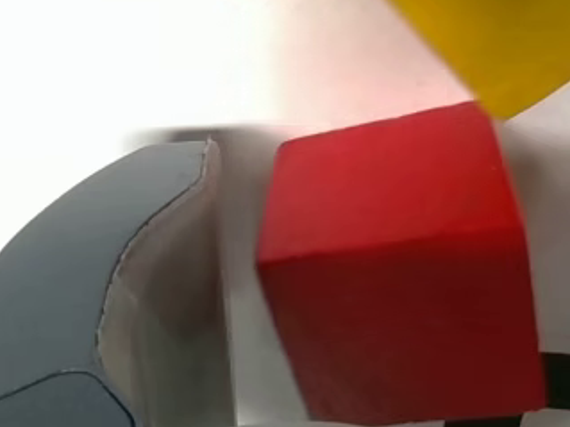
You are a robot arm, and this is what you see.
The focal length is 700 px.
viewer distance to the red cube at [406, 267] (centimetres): 10.5
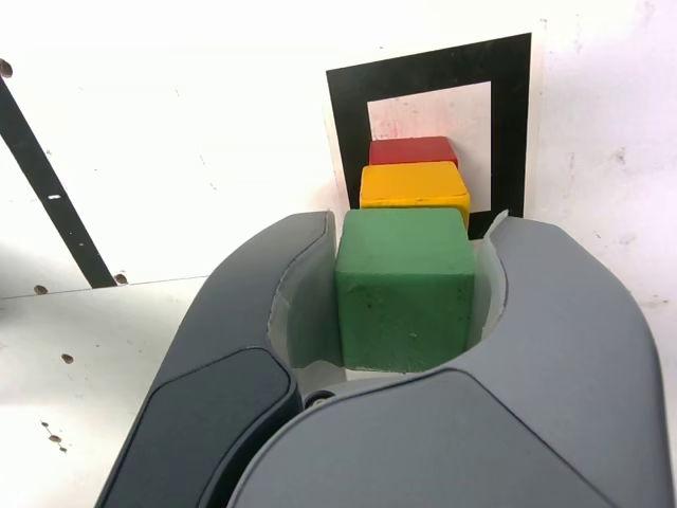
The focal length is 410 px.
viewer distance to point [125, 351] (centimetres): 31.8
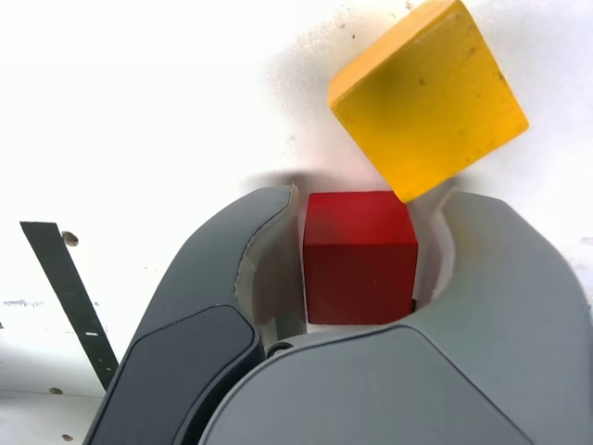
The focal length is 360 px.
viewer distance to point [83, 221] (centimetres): 17.9
